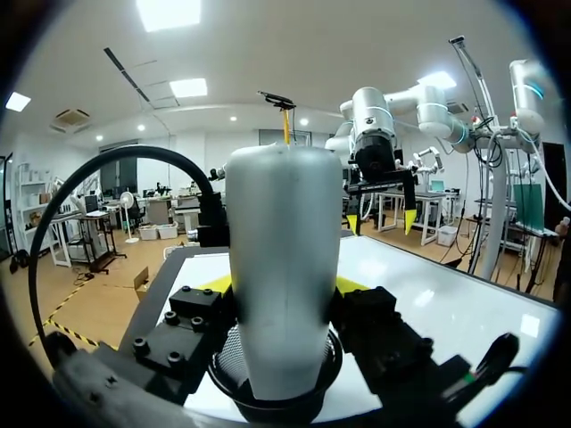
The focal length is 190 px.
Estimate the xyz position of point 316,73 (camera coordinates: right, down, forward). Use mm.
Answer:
(484, -2106, 2366)

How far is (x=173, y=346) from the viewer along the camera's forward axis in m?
0.04

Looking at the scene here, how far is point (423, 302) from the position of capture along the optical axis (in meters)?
0.22

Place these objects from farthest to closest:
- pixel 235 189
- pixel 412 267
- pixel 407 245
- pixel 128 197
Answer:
1. pixel 128 197
2. pixel 407 245
3. pixel 412 267
4. pixel 235 189

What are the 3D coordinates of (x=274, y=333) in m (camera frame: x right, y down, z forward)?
(-0.005, 0.060, 0.076)

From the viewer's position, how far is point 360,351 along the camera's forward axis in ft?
0.17

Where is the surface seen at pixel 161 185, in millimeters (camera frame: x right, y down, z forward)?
(-3252, -616, 4182)

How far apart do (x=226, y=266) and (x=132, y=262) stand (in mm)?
2531

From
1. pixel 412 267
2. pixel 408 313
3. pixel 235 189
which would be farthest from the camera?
pixel 412 267

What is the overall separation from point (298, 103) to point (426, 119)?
12.250ft

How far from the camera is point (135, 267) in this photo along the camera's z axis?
178.2 centimetres

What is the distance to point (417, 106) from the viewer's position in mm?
458

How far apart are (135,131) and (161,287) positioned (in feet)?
16.70

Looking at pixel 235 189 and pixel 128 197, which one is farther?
pixel 128 197

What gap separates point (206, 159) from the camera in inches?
179.83

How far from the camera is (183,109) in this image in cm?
300.0

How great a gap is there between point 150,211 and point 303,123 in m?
4.34

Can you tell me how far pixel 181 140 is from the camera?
13.948 ft

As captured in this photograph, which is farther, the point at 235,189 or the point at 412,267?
the point at 412,267

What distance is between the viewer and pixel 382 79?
2.29 m

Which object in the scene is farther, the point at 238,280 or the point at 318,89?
the point at 318,89

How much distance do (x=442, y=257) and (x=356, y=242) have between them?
2297 millimetres

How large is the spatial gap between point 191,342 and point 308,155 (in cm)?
8.3
